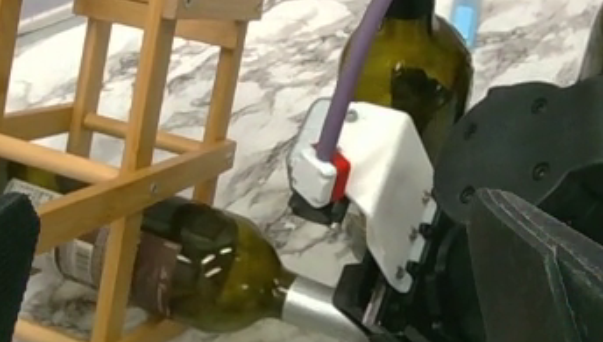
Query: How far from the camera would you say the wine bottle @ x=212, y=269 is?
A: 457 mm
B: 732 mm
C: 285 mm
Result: A
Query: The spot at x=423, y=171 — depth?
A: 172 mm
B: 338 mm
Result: B
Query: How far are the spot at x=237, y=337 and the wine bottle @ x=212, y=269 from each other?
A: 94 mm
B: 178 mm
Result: A
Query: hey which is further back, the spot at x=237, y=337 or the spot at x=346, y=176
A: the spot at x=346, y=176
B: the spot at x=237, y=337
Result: B
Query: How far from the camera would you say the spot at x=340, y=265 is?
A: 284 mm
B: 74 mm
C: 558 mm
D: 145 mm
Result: C
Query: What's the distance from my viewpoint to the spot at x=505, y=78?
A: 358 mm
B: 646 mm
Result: B
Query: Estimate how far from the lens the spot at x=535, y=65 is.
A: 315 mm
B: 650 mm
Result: B
